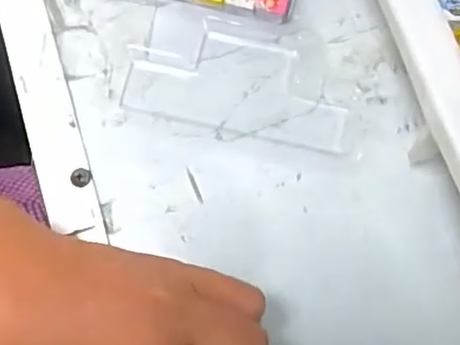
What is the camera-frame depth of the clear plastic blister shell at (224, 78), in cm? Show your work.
Edges: (126, 76), (355, 127)
True span across the line of sight ~ 12.2 cm
Span in the image = sqrt((355 - 126)**2 + (127 - 76)**2) = 235 px
Focal length ~ 620 px
Distance = focal length * true span / span in the image = 620 * 12.2 / 235 = 32.2 cm
